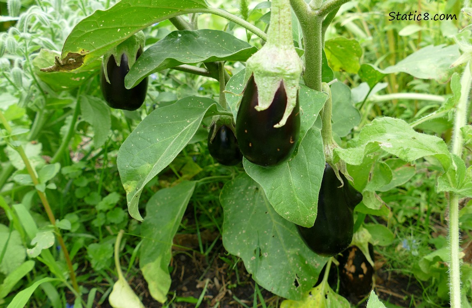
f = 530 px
object length the eggplant calyx at 126,49 (centimeters): 6
the eggplant calyx at 126,49 depth from viewpoint (centimeters): 59
the unripe eggplant at 333,216 distance from lens (centimeters): 54
true width of the unripe eggplant at 333,216 (centimeters): 6
the leaf with holes at 266,241 depth (centimeters): 62
gripper opening for the large green leaf at 295,167 (centimeters): 7
